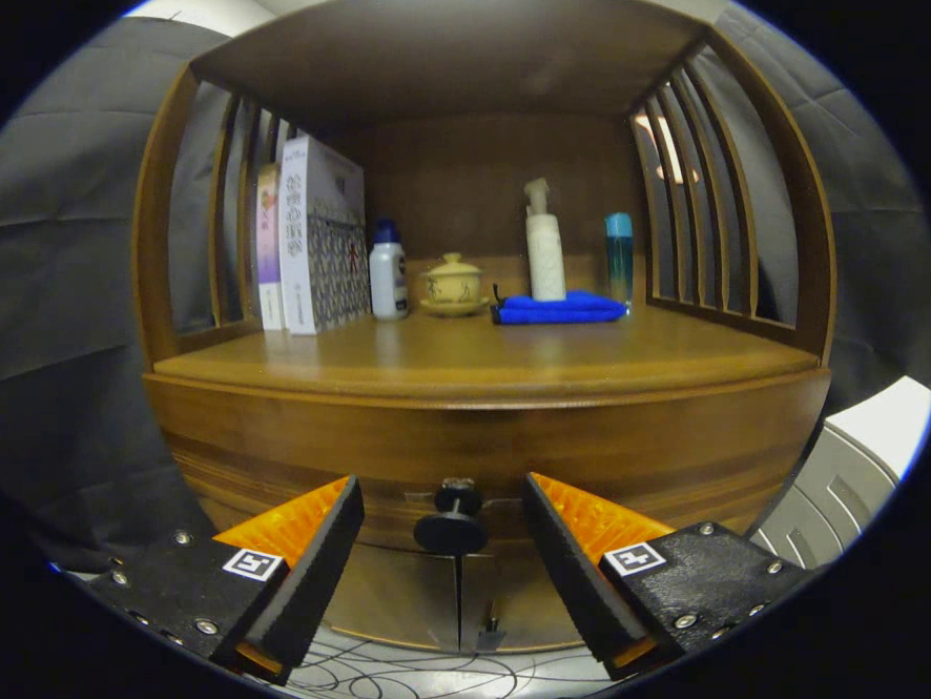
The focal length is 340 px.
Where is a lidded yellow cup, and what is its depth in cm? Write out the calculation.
Position in the image: (452, 284)
Edge pixels: (422, 284), (481, 284)
Apparent size = 481 − 422 = 59 px
True size ≈ 6.8 cm
Depth = focal length × true size / apparent size = 340 × 6.8 / 59 = 39.2 cm
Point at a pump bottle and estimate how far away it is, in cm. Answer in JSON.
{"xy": [543, 243], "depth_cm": 39.9}
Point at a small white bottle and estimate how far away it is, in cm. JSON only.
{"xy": [388, 271], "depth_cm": 38.5}
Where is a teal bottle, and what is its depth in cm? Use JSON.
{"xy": [619, 253], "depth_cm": 37.5}
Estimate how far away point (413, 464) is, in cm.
18.4
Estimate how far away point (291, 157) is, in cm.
30.0
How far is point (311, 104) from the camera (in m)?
0.362
